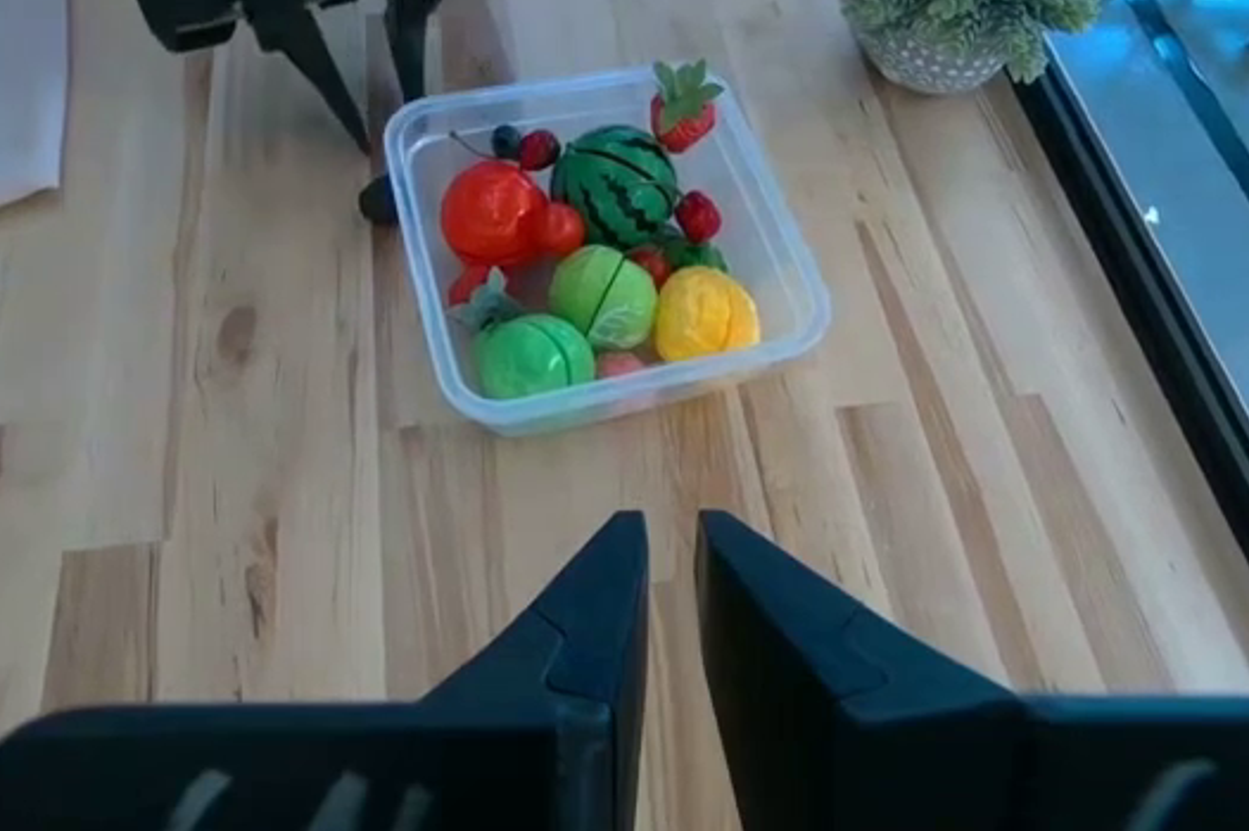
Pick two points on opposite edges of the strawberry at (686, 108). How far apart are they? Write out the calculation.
Real size: about 4.0 cm
Edge pixels: (686, 65), (686, 148)
Size in pixels = 148 - 65 = 83 px
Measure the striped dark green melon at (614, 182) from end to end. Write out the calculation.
Real size: about 6.1 cm
Edge pixels: (580, 138), (655, 233)
Size in pixels = sqrt((655 - 580)^2 + (233 - 138)^2) = 121 px
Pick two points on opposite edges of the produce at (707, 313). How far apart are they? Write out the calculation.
Real size: about 4.8 cm
Edge pixels: (658, 313), (756, 313)
Size in pixels = 756 - 658 = 98 px
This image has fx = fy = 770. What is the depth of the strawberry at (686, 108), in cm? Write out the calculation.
Depth = focal length * real size / size in pixels = 770 * 4.0 / 83 = 37.1 cm
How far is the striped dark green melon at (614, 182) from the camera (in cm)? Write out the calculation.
Depth = focal length * real size / size in pixels = 770 * 6.1 / 121 = 38.8 cm
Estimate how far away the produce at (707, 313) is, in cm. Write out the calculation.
Depth = focal length * real size / size in pixels = 770 * 4.8 / 98 = 37.7 cm
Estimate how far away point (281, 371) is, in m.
0.389
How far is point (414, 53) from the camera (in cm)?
41.0
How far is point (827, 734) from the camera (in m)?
0.058
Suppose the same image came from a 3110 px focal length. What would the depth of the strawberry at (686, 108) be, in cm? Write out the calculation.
Depth = focal length * real size / size in pixels = 3110 * 4.0 / 83 = 149.9 cm
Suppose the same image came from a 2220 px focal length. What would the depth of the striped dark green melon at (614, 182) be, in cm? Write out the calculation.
Depth = focal length * real size / size in pixels = 2220 * 6.1 / 121 = 111.9 cm
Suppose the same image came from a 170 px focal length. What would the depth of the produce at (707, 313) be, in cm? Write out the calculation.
Depth = focal length * real size / size in pixels = 170 * 4.8 / 98 = 8.3 cm
